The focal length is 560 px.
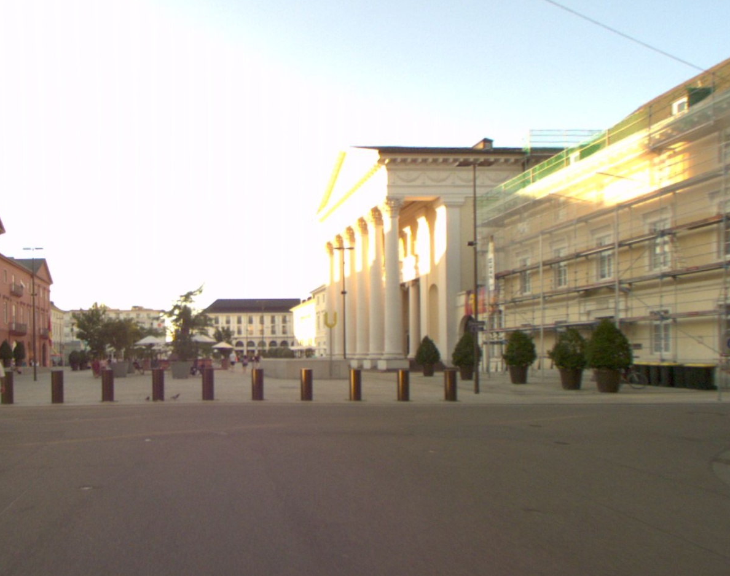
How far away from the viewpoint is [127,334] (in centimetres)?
3654

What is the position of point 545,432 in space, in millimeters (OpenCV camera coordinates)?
(3584, 3166, 13369)

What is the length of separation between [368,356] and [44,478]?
51993 mm

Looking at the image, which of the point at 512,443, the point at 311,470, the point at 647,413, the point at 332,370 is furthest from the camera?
the point at 332,370

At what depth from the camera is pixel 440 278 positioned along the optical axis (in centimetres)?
5488

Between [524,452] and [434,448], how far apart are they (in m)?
1.43

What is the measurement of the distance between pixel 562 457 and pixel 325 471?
4436 mm

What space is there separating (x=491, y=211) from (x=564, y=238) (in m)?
6.55

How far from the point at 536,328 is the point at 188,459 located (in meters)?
34.0

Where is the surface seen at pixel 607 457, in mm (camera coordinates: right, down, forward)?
(3768, 2896, 10627)

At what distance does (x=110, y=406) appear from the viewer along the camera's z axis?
14.9m

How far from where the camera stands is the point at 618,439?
12.6 metres

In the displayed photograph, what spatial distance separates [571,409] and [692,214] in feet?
56.9

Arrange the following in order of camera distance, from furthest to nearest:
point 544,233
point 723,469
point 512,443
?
point 544,233, point 512,443, point 723,469

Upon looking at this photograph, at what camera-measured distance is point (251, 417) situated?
13393 mm

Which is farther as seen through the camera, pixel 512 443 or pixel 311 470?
pixel 512 443

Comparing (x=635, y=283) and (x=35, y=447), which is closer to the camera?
(x=35, y=447)

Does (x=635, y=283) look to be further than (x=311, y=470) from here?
Yes

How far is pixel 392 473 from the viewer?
8.18 meters

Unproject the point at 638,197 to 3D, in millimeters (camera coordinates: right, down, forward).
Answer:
(13067, -4335, 35324)

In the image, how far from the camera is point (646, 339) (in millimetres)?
34187

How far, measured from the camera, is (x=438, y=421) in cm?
1459

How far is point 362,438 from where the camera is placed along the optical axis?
1115cm
